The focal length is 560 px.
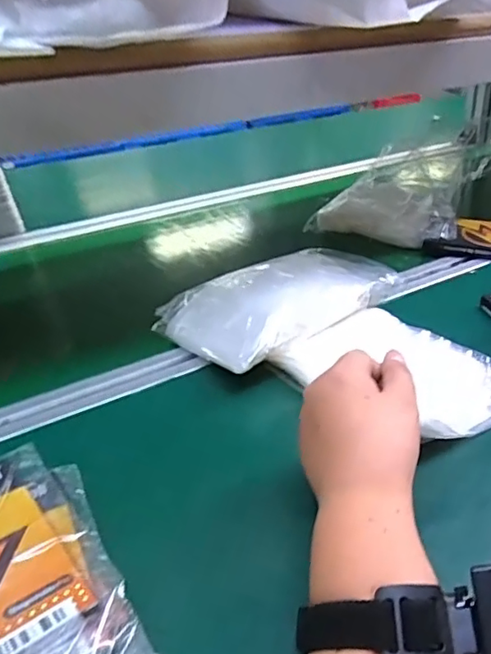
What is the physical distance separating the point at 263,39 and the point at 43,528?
14.62 inches

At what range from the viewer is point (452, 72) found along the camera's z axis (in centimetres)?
55.7

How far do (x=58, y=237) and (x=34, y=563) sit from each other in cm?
54.4

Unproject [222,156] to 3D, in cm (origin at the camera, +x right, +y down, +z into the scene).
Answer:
(-1.8, -24.9, 93.8)

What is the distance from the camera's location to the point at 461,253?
63.7 centimetres

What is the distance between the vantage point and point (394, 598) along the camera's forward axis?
22.3cm

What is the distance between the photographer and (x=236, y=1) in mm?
531

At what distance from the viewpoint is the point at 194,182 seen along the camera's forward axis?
0.983 metres

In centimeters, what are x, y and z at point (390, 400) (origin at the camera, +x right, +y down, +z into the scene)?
(8.7, 4.4, 31.6)

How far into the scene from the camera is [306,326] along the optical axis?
48.7 cm

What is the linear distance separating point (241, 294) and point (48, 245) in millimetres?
325

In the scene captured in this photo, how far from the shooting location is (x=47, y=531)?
0.316 meters

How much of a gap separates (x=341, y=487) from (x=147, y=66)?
1.060ft

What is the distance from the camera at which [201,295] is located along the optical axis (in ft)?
1.810

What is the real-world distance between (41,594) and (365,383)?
0.650 feet

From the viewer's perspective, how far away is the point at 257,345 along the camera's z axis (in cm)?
46.2

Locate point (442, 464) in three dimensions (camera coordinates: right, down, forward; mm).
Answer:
(137, 95, 357)
